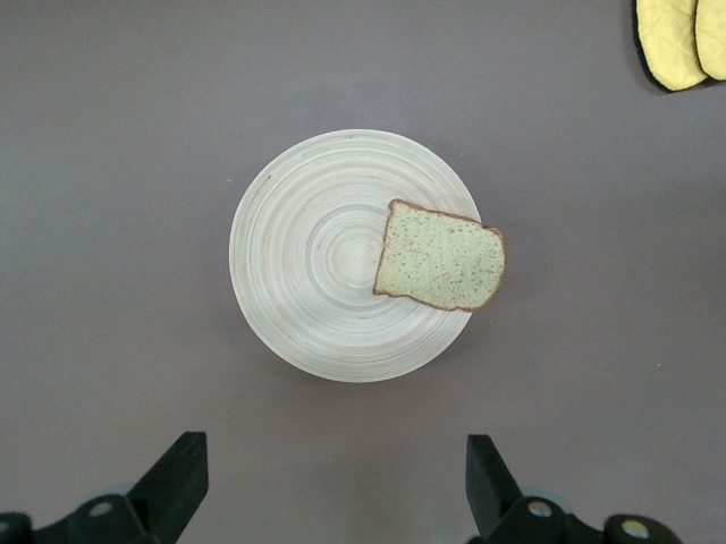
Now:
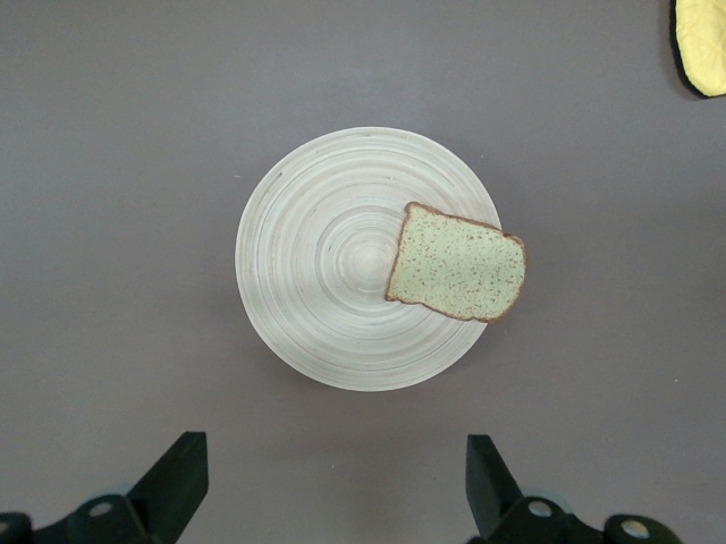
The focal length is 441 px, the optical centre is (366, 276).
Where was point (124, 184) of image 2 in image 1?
[122, 191]
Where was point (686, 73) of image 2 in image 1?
[651, 69]
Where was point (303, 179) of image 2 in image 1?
[291, 181]
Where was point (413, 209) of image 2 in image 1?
[396, 205]
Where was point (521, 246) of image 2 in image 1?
[499, 237]
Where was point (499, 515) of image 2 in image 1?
on the gripper
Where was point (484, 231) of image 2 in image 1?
[464, 224]
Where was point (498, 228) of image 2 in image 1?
[477, 221]
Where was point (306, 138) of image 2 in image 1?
[293, 143]
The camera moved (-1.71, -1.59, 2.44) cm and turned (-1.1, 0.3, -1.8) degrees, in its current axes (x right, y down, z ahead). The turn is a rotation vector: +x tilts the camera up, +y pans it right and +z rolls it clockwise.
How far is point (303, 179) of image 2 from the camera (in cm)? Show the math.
Same point in image 1: (291, 181)
Lens distortion: small
Corrected for the turn = (291, 181) rotated by (1.1, -0.3, 1.8) degrees = (291, 170)
Disparity in x = 291 - 303 = -12 px
Pixels from centre = 291 - 366 = -75 px
Depth = (focal length · move right - pixels from centre · move ahead) / disparity = (441 · (-1.71) - (-75) · 2.44) / (-12) = (-754.11 - (-183)) / (-12) = -571.11 / (-12) = 47.6 cm
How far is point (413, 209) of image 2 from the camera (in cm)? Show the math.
Same point in image 1: (396, 205)
Lens distortion: small
Corrected for the turn = (396, 205) rotated by (1.1, -0.3, 1.8) degrees = (396, 197)
Disparity in x = 396 - 413 = -17 px
Pixels from centre = 396 - 366 = 30 px
Depth = (focal length · move right - pixels from centre · move ahead) / disparity = (441 · (-1.71) - 30 · 2.44) / (-17) = (-754.11 - 73.2) / (-17) = -827.31 / (-17) = 48.7 cm
